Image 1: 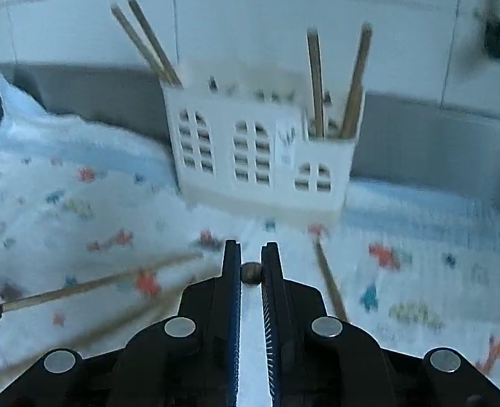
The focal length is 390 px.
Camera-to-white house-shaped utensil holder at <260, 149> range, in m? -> 0.365 m.
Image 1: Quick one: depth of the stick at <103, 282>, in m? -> 0.344 m.
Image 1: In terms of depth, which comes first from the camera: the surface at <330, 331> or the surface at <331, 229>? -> The surface at <330, 331>.
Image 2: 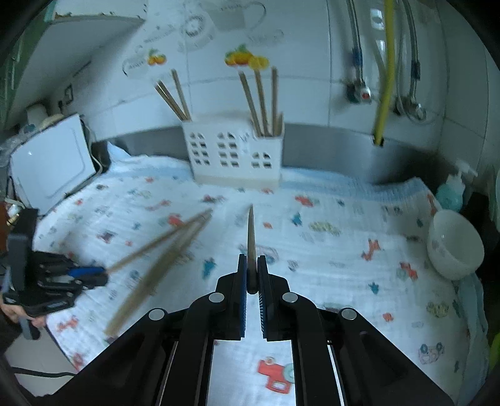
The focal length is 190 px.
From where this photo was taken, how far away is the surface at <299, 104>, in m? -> 0.365 m.
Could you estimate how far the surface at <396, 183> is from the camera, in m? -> 0.355 m.
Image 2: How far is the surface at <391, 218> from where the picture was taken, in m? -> 0.287 m.
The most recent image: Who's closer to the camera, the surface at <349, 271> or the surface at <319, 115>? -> The surface at <349, 271>.
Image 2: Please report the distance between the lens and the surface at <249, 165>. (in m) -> 0.355 m.
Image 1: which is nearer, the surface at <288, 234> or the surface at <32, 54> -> The surface at <288, 234>.
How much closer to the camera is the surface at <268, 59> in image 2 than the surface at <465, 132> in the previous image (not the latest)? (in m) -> 0.072 m.
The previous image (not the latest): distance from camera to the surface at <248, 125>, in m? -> 0.349 m.
